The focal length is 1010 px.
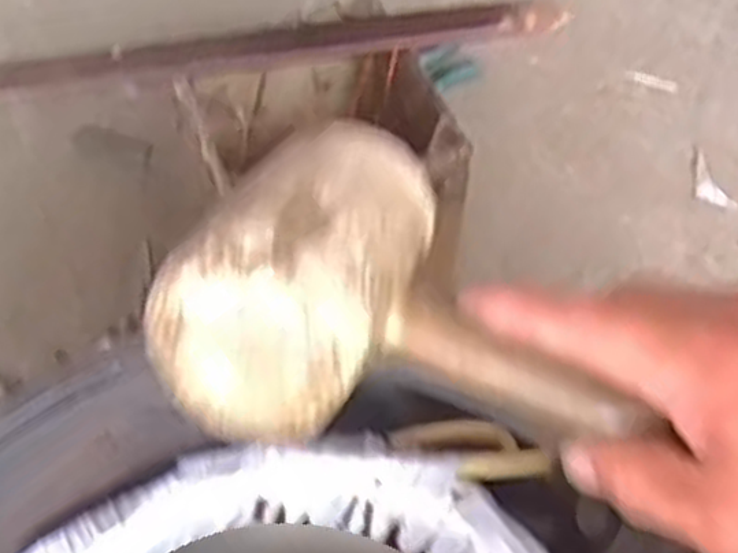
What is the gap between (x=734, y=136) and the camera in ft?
3.545

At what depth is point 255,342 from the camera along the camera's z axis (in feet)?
0.958

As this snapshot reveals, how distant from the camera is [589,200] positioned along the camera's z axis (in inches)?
40.86

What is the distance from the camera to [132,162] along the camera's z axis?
1037mm

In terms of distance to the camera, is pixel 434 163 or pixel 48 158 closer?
pixel 434 163

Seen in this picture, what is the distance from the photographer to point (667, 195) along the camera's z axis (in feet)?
3.423

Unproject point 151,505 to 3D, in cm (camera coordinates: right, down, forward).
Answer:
(-9.9, 10.5, 45.6)

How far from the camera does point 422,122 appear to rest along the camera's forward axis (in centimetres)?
79.4

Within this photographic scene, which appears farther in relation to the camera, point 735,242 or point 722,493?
point 735,242

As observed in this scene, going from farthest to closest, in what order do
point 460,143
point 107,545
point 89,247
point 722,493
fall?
point 89,247 → point 460,143 → point 107,545 → point 722,493

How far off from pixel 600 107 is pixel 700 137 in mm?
109

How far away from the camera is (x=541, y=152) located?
1.066 m

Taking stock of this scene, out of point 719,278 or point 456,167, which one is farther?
point 719,278

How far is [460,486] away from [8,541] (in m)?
0.207

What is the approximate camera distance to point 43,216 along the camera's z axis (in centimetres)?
101.7

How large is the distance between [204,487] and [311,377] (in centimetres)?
19.7

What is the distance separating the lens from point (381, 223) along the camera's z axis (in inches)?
12.94

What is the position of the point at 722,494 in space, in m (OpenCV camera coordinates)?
(0.096, 0.060, 0.277)

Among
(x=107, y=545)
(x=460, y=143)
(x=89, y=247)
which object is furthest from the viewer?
(x=89, y=247)

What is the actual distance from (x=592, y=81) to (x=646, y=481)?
88.4cm

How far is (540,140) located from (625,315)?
0.805 meters

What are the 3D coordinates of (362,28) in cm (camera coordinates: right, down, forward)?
(-0.6, -19.7, 79.9)

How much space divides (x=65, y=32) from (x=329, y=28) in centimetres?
45.9
